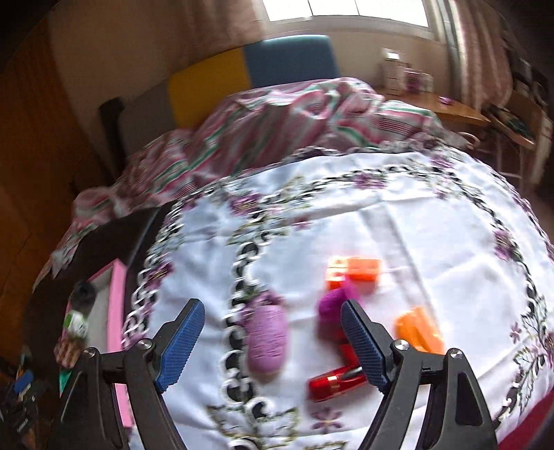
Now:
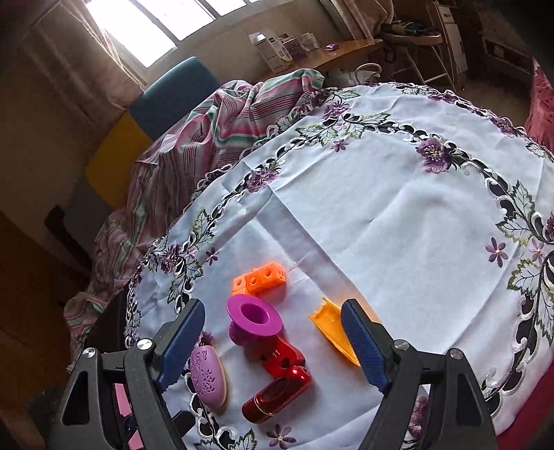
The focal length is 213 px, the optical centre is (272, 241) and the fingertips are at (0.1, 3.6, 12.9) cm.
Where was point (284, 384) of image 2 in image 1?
[358, 371]
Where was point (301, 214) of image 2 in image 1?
[403, 232]
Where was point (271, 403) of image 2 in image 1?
[344, 384]
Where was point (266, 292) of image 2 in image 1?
[358, 281]
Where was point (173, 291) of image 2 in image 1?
[241, 235]
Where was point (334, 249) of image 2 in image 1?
[423, 274]
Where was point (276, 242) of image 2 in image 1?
[375, 243]
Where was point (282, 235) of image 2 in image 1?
[381, 240]
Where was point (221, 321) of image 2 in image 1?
[298, 288]
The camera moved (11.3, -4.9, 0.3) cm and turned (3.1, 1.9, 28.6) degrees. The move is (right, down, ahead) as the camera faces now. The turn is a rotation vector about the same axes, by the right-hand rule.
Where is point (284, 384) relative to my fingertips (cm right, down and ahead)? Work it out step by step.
Match in image 1: (358, 371)
Lens distortion: too large to triangulate
Estimated depth ~ 14.6 cm
Right of the camera ~ 1.0 cm
Down from the camera ~ 11.7 cm
Offset = (right, down, depth) - fingertips = (1.0, 11.7, 14.6) - (0.1, 3.6, 12.9) = (0.9, 8.1, 1.7) cm
Between the fingers? no
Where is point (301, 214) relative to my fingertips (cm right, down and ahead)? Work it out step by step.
Match in image 1: (403, 232)
Lens distortion: too large to triangulate
Estimated depth ~ 26.5 cm
Right of the camera ~ 3.7 cm
Down from the camera ~ -3.5 cm
Offset = (right, down, depth) - fingertips = (3.7, -3.5, 26.5) - (0.1, 3.6, 12.9) = (3.6, -7.1, 13.6) cm
Between the fingers? no
